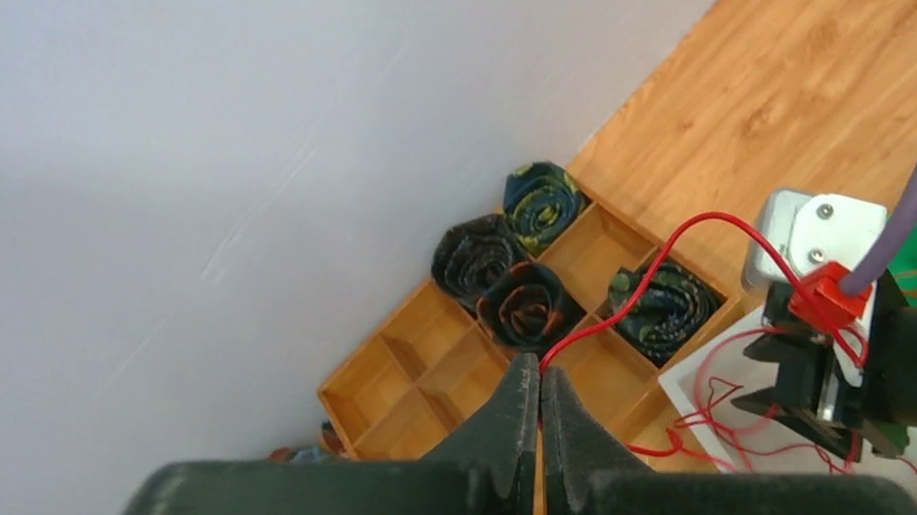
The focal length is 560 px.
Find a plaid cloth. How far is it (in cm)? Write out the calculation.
Position in the image: (543, 196)
Edge pixels: (511, 228), (567, 172)
Size in pixels = √((567 - 511)² + (228 - 172)²) = 79 px
Real size ≈ 7.9 cm
Distance = focal length · real size / size in pixels = 560 · 7.9 / 79 = 56.0 cm
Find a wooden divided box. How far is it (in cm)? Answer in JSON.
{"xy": [421, 374], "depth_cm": 55.8}
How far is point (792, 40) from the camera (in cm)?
57.5
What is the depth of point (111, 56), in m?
0.343
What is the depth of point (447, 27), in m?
0.467
